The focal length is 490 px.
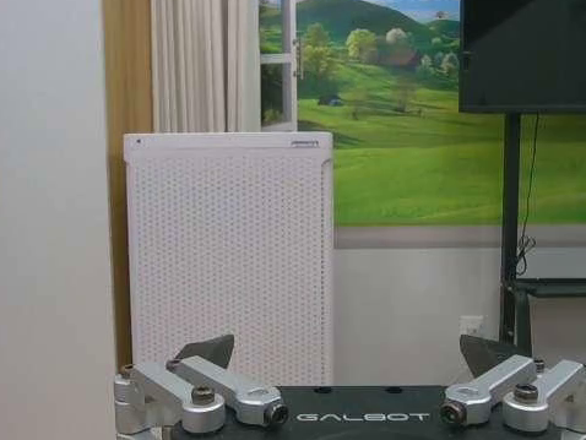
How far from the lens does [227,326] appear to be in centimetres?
130.0

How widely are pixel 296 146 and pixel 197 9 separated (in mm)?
697

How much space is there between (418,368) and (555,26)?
4.073 ft

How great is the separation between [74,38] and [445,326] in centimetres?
150.7

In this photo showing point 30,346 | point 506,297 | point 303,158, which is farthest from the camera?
point 506,297

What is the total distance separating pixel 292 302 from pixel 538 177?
3.414 ft

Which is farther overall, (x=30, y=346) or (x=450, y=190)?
(x=450, y=190)

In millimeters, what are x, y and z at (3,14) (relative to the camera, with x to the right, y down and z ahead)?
(-761, -542, 1327)

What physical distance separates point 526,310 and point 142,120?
136.1 centimetres

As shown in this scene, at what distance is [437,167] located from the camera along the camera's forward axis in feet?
5.646

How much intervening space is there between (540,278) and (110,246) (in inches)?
57.10

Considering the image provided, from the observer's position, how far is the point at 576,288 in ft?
4.900

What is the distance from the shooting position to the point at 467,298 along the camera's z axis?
1741 mm

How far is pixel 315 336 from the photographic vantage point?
128.1 centimetres

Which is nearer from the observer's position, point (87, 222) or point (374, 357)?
point (87, 222)

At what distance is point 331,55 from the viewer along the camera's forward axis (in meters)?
1.735

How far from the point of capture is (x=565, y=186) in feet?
5.494

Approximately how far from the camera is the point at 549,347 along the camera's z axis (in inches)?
67.71

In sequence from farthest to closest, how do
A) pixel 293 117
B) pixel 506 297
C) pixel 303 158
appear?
pixel 293 117, pixel 506 297, pixel 303 158

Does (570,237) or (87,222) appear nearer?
(87,222)

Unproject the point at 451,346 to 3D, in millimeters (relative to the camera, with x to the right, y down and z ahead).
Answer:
(594, 473, 1759)

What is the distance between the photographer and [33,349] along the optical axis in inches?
54.72

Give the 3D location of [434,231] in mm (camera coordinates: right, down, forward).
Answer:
(518, 41, 1737)
